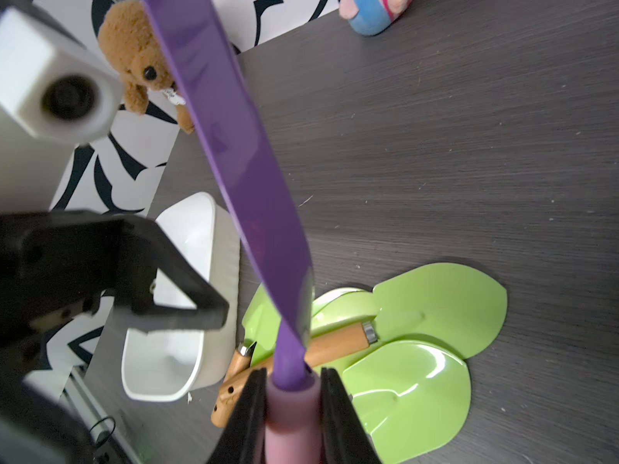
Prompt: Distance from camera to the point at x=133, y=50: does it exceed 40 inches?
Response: No

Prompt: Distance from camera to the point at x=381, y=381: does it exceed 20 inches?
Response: No

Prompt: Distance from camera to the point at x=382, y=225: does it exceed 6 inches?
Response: Yes

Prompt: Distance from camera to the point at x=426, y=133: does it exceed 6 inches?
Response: Yes

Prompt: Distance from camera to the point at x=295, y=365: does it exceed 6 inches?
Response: No

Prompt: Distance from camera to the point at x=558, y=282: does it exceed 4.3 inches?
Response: Yes

